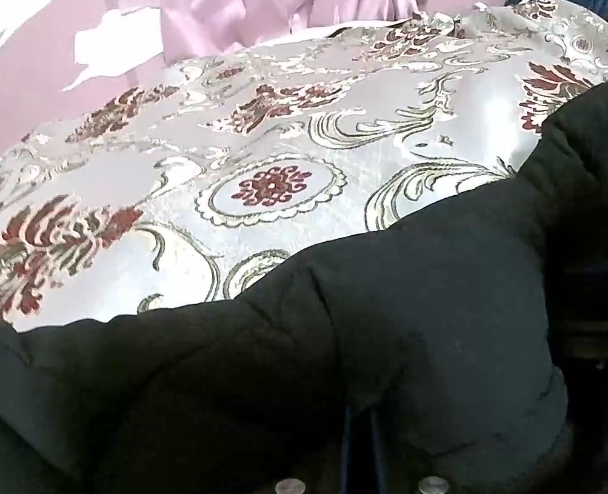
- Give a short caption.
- Dark padded garment on ornate floral fabric
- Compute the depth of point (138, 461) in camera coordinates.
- Point (138, 461) has a depth from the camera of 81 millimetres.
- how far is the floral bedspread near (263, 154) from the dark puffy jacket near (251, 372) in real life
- The vector from the dark puffy jacket near (251, 372) to the floral bedspread near (263, 154) has a length of 168 millimetres.
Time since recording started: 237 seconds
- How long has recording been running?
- Recording has been running for 237 seconds.
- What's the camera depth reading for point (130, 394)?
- Point (130, 394) is at a depth of 88 millimetres.
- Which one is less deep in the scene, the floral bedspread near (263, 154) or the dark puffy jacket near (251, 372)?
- Between the floral bedspread near (263, 154) and the dark puffy jacket near (251, 372), the one closer to the camera is the dark puffy jacket.
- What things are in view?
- Dark puffy garment, patterned fabric, pink material
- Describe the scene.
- A dark, puffy jacket-like garment fills the foreground. Behind it lies a pale, shiny fabric with dark red floral motifs and gold-toned scrolls. Pink material is visible along the top.
